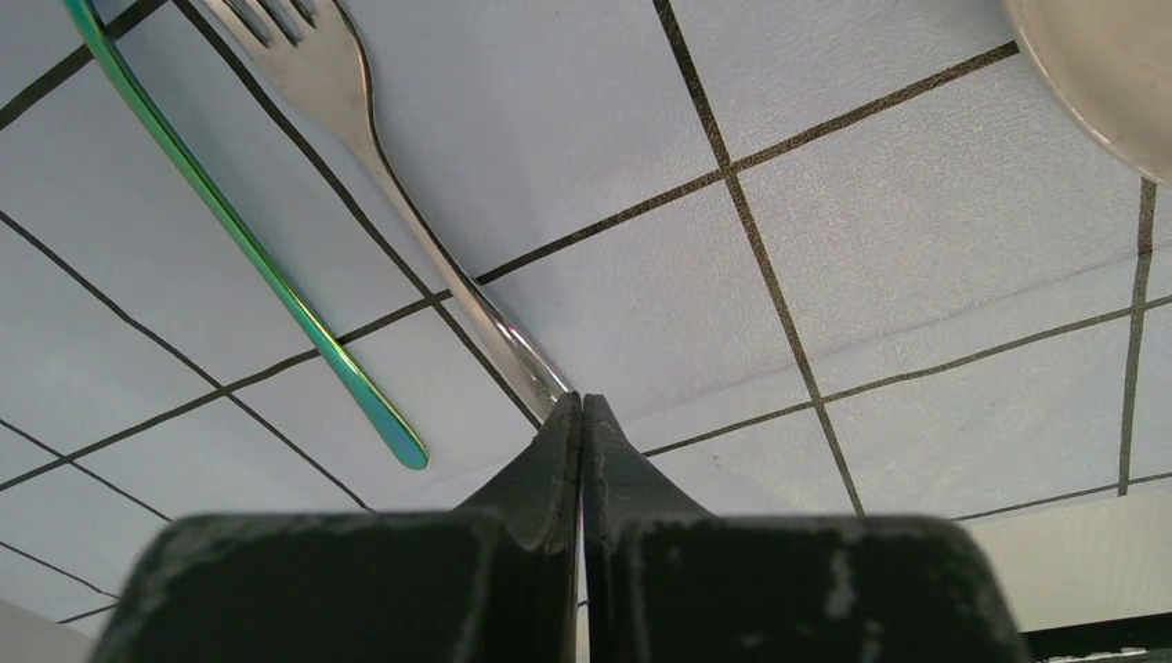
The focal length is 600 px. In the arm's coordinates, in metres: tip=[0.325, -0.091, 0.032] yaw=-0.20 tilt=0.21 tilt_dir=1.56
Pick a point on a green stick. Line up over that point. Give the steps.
Green stick: at (278, 276)
Going straight down, the gripper lands at: (586, 345)
Error right in the picture ~ -0.079 m
Error up in the picture ~ 0.024 m
Picture right, in the arm's axes = (cos(yaw), sin(yaw)) = (cos(-0.20), sin(-0.20)) = (0.980, -0.199)
Picture up, in the arm's axes = (-sin(yaw), cos(yaw)) = (0.199, 0.980)
Move = error right * picture right + error up * picture up = -0.079 * (0.980, -0.199) + 0.024 * (0.199, 0.980) = (-0.073, 0.039) m
New position = tip + move = (0.325, -0.091) + (-0.073, 0.039) = (0.252, -0.052) m
Length of the move = sqrt((-0.073)**2 + 0.039**2) = 0.083 m
Already lined up (within 0.02 m)? 0.083 >= 0.02, so no
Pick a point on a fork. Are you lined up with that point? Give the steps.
Fork: at (474, 307)
Going straight down, the gripper lands at: (586, 345)
Error right in the picture ~ -0.029 m
Error up in the picture ~ 0.013 m
Picture right, in the arm's axes = (cos(yaw), sin(yaw)) = (cos(-0.20), sin(-0.20)) = (0.980, -0.199)
Picture up, in the arm's axes = (-sin(yaw), cos(yaw)) = (0.199, 0.980)
Move = error right * picture right + error up * picture up = -0.029 * (0.980, -0.199) + 0.013 * (0.199, 0.980) = (-0.026, 0.019) m
New position = tip + move = (0.325, -0.091) + (-0.026, 0.019) = (0.299, -0.072) m
Length of the move = sqrt((-0.026)**2 + 0.019**2) = 0.032 m
Lined up (within 0.02 m)? 0.032 >= 0.02, so no
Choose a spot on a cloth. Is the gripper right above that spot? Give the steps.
Cloth: at (899, 276)
Going straight down, the gripper lands at: (586, 345)
Error right in the picture ~ 0.079 m
Error up in the picture ~ 0.025 m
Picture right, in the arm's axes = (cos(yaw), sin(yaw)) = (cos(-0.20), sin(-0.20)) = (0.980, -0.199)
Picture up, in the arm's axes = (-sin(yaw), cos(yaw)) = (0.199, 0.980)
Move = error right * picture right + error up * picture up = 0.079 * (0.980, -0.199) + 0.025 * (0.199, 0.980) = (0.082, 0.009) m
New position = tip + move = (0.325, -0.091) + (0.082, 0.009) = (0.407, -0.082) m
Length of the move = sqrt(0.082**2 + 0.009**2) = 0.082 m
Lined up (within 0.02 m)? 0.082 >= 0.02, so no
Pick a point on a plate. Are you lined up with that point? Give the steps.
Plate: at (1107, 69)
Going straight down, the gripper lands at: (586, 345)
Error right in the picture ~ 0.096 m
Error up in the picture ~ 0.078 m
Picture right, in the arm's axes = (cos(yaw), sin(yaw)) = (cos(-0.20), sin(-0.20)) = (0.980, -0.199)
Picture up, in the arm's axes = (-sin(yaw), cos(yaw)) = (0.199, 0.980)
Move = error right * picture right + error up * picture up = 0.096 * (0.980, -0.199) + 0.078 * (0.199, 0.980) = (0.110, 0.057) m
New position = tip + move = (0.325, -0.091) + (0.110, 0.057) = (0.435, -0.034) m
Length of the move = sqrt(0.110**2 + 0.057**2) = 0.124 m
Lined up (within 0.02 m)? 0.124 >= 0.02, so no
